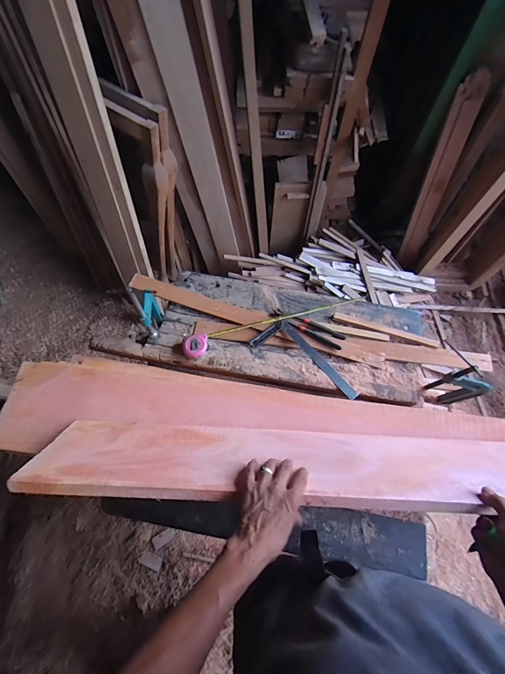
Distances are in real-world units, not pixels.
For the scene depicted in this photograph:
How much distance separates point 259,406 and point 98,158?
95.4 cm

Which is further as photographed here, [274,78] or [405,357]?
[274,78]

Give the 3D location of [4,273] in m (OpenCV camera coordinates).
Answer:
(-1.342, -0.344, 1.678)

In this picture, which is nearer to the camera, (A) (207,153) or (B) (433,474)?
(B) (433,474)

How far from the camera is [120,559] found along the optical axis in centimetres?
125.3

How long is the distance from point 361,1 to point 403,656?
5.199ft

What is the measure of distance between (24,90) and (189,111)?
0.501 meters

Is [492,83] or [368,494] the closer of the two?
[368,494]

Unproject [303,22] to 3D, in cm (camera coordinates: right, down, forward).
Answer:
(17.0, -104.0, 102.8)

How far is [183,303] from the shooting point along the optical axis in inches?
37.57

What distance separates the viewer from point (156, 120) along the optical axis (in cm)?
100.8

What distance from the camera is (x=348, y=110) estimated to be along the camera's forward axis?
1207mm

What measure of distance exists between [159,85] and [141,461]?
110.8 centimetres

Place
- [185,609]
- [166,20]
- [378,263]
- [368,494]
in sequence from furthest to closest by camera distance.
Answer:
[378,263] > [166,20] > [368,494] > [185,609]

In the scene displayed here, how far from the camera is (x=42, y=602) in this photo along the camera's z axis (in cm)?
116.9

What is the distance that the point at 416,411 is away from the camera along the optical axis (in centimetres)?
72.6

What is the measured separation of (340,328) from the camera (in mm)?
942

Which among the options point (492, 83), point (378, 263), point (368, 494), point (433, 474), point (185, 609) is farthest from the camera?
point (378, 263)

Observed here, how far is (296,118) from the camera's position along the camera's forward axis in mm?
1244

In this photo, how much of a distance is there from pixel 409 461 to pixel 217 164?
1.179m

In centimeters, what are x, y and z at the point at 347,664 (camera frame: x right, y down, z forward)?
(6.9, 23.7, 22.4)

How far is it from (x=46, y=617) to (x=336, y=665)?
1471 millimetres

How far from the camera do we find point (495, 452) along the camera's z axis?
65.1 centimetres
